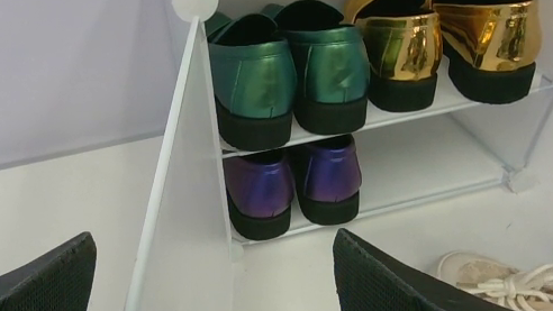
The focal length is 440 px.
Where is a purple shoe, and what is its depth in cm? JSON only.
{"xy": [327, 174], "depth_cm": 51.4}
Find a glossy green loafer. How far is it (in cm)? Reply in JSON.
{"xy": [252, 65], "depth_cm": 40.7}
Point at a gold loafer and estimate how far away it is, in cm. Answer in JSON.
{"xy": [490, 28], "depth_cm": 44.1}
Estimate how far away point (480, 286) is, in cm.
48.1
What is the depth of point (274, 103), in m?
0.42
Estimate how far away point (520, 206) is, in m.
0.56
